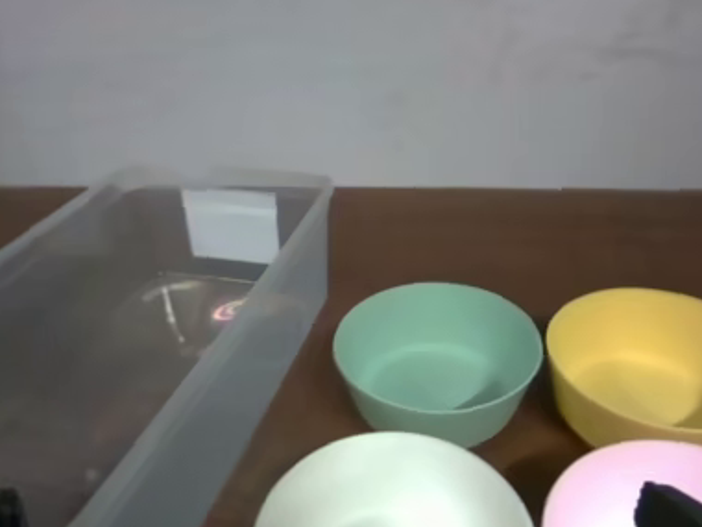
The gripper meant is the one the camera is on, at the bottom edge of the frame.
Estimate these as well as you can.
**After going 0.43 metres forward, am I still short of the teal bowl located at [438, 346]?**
no

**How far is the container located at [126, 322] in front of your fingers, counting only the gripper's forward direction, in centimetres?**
The container located at [126, 322] is 35.8 centimetres ahead.

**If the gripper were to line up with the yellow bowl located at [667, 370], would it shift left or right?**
Right, judging by the image.

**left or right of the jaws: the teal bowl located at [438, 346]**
My answer: right.

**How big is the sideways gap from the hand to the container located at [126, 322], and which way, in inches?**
6.2 inches to the left, approximately.

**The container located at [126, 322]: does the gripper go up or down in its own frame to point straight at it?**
In the gripper's own frame, the vertical direction toward the container located at [126, 322] is down.

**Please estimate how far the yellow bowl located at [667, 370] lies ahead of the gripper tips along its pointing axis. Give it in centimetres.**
I'd say 25.3 centimetres.

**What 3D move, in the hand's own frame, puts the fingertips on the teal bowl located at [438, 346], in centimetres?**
You'd move 8.0 centimetres to the right, 12.8 centimetres down and 29.1 centimetres forward.

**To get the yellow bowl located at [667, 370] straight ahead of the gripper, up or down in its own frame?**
Move down.

